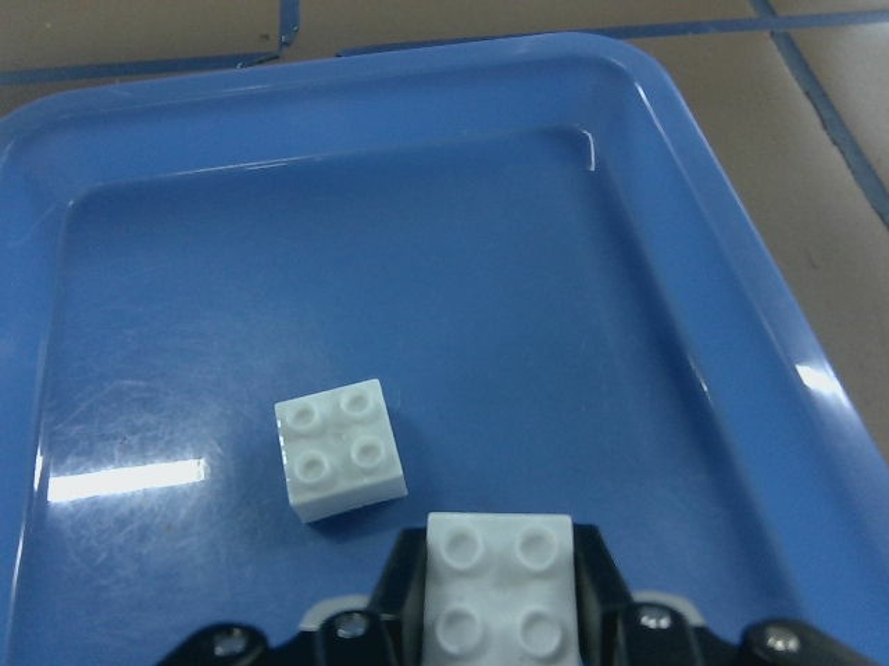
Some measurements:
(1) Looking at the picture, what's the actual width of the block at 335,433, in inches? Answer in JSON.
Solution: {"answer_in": 1.3}
